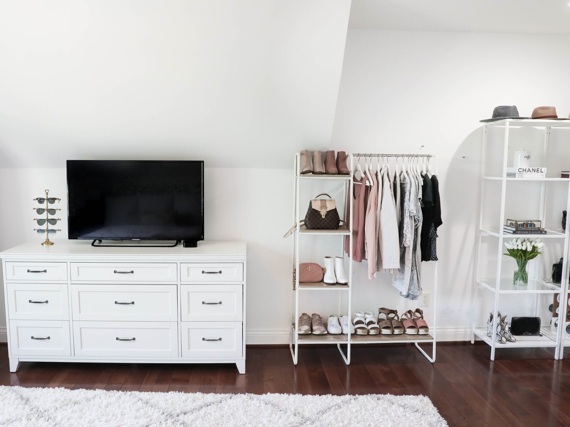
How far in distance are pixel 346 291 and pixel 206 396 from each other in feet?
4.23

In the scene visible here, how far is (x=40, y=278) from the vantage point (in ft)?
8.94

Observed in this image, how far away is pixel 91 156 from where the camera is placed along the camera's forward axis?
3.06 metres

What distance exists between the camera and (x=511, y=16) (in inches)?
114

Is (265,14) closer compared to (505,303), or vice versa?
(265,14)

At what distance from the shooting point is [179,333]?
110 inches

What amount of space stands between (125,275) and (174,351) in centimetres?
59

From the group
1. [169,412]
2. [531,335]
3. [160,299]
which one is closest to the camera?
[169,412]

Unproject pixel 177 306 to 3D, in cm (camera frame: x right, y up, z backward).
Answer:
(-69, -59, -276)

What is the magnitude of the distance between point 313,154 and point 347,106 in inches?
19.8

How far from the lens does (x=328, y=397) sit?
2.55m

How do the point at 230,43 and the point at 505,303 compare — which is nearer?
the point at 230,43

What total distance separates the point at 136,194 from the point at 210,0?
1356mm

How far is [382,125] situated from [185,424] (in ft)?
7.64

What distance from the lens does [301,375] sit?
2850 millimetres

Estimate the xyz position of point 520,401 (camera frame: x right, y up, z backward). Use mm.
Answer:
(1356, -1092, -2591)

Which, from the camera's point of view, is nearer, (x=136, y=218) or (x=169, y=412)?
(x=169, y=412)

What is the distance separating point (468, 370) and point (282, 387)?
1.29m

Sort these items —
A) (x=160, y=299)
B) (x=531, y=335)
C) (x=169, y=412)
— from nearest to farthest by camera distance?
(x=169, y=412), (x=160, y=299), (x=531, y=335)

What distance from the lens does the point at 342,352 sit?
326cm

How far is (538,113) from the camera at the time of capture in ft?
10.1

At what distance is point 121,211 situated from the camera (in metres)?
2.99

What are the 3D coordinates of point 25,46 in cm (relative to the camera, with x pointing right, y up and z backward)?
(-144, 93, -240)
